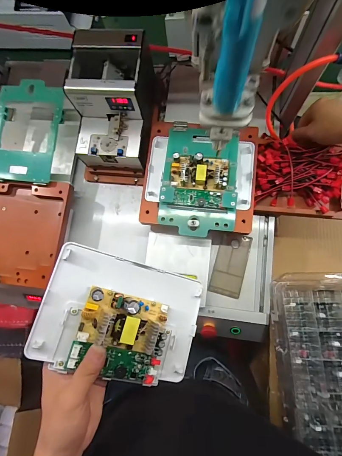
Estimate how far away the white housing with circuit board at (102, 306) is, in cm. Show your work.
Edges: (41, 301), (191, 348)
Physical span: about 18.1 cm
Apparent span = sqrt((191 - 41)^2 + (348 - 301)^2) = 157 px
Focal length: about 260 px
Depth = focal length * physical span / apparent span = 260 * 18.1 / 157 = 30.0 cm
